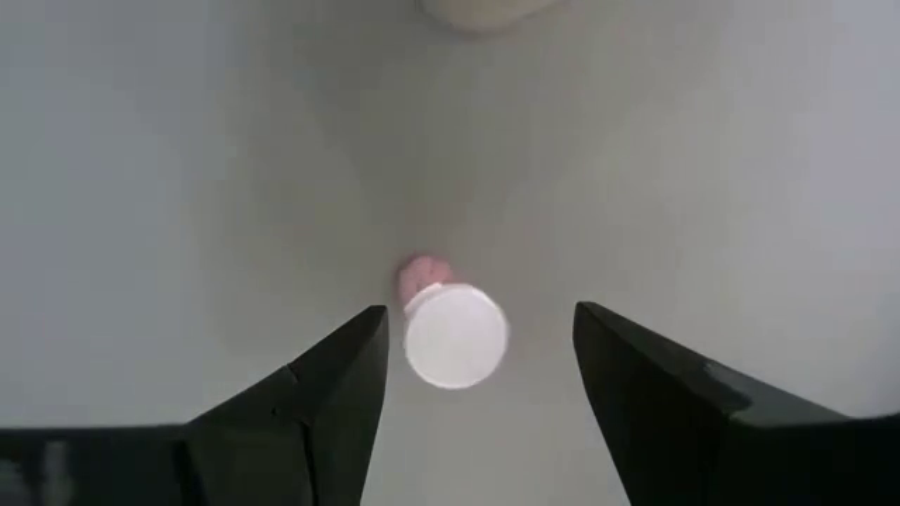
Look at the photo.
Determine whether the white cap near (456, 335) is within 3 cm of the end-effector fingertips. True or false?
True.
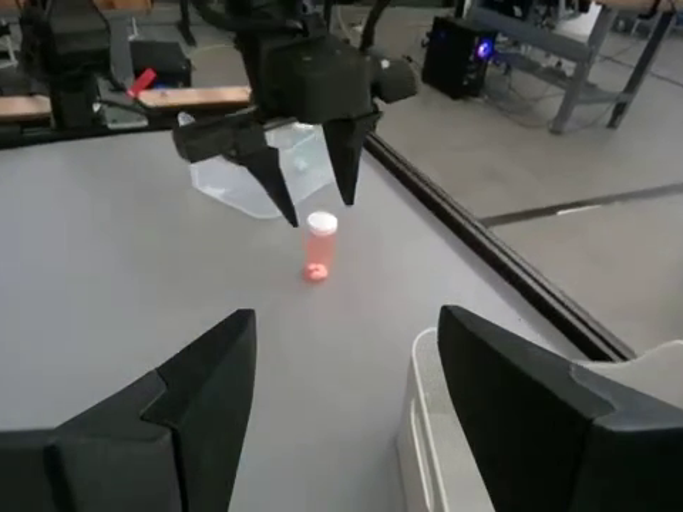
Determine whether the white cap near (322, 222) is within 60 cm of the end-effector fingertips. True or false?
True.
